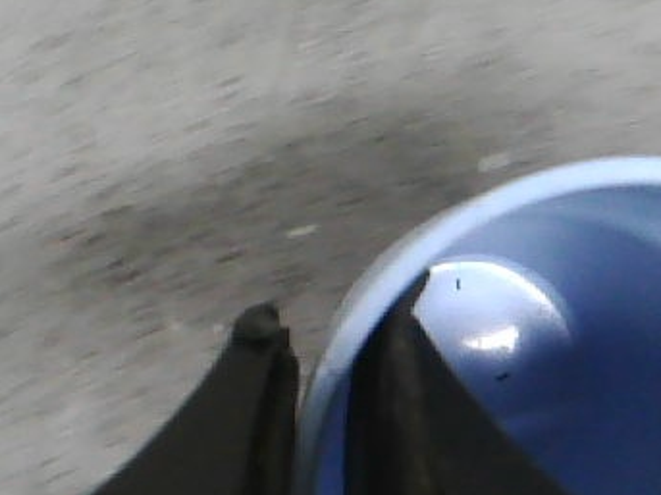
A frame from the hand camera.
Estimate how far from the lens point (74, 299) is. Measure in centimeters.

23.4 centimeters, roughly.

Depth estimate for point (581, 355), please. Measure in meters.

Somewhere near 0.187 meters.

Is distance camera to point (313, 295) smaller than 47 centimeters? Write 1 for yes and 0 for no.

1

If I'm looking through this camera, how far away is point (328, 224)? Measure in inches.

Depth: 9.4 inches.

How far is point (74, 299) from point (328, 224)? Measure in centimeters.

Somewhere around 6.5 centimeters.

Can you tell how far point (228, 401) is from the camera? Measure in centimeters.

Around 9.7 centimeters.

